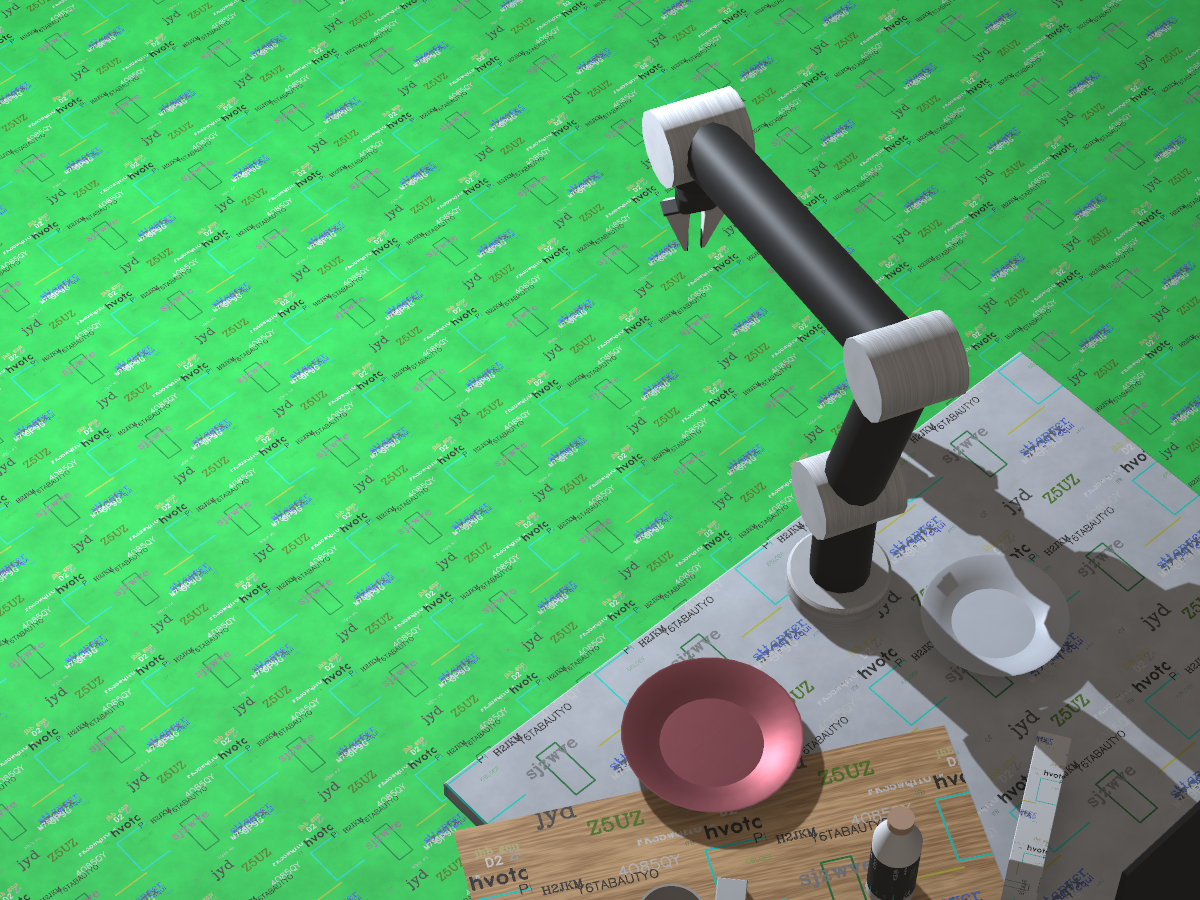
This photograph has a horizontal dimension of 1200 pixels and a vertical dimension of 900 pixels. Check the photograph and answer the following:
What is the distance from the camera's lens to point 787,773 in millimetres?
4037

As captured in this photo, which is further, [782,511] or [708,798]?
[782,511]

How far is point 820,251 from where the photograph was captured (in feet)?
12.699

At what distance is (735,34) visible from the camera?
595.6cm

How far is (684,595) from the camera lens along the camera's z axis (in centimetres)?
524.9

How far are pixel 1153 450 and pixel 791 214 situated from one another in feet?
5.430

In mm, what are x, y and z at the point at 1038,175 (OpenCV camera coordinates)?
(728, -456, 5772)

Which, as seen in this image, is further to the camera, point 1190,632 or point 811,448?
point 811,448

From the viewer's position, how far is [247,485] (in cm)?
536.1

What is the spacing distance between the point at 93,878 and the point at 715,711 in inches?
48.40

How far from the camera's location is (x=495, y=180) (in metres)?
5.747

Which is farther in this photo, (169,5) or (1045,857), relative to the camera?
(169,5)

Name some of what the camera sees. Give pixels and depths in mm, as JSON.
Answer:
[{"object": "box", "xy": [1036, 817], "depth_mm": 3918}, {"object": "plate", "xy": [995, 615], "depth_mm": 4198}]

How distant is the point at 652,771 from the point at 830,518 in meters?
0.360

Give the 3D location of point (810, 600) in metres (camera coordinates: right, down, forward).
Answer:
(0.253, 0.181, 4.170)

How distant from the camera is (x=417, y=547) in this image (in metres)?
5.295

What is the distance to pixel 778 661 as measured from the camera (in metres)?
4.158

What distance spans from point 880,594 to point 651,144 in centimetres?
60.5
